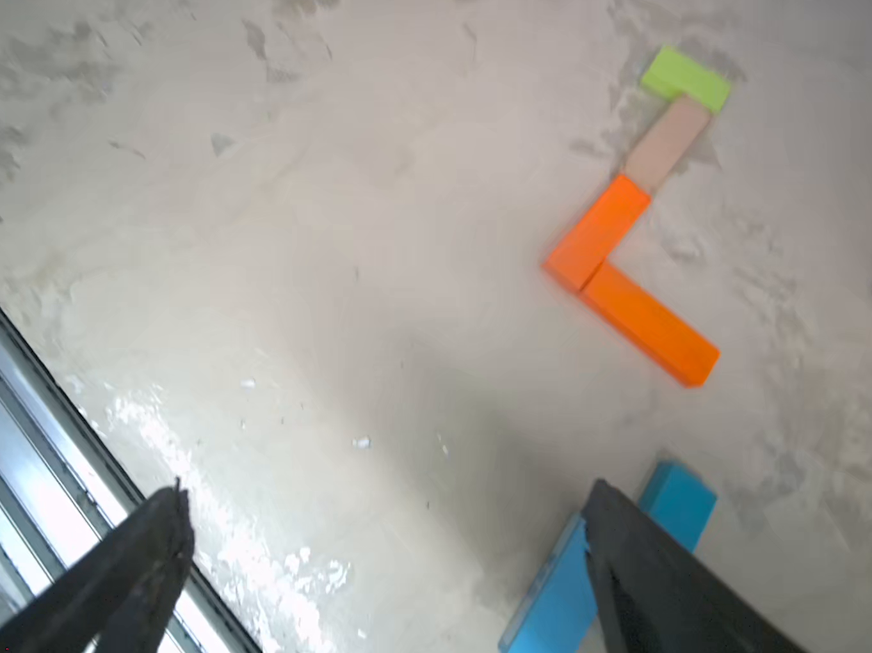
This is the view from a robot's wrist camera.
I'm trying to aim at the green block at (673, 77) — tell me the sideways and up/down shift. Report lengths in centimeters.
right 22.5 and up 6.9
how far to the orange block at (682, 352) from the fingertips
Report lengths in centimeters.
26.7
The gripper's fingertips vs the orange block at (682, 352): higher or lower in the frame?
Lower.
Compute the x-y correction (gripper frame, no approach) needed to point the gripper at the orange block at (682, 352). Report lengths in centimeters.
right 19.0 and down 7.7
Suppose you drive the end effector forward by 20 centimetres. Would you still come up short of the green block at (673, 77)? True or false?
True.
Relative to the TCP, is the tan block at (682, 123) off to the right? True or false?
True.
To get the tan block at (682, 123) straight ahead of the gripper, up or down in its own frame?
up
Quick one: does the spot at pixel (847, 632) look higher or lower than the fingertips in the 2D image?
Lower.
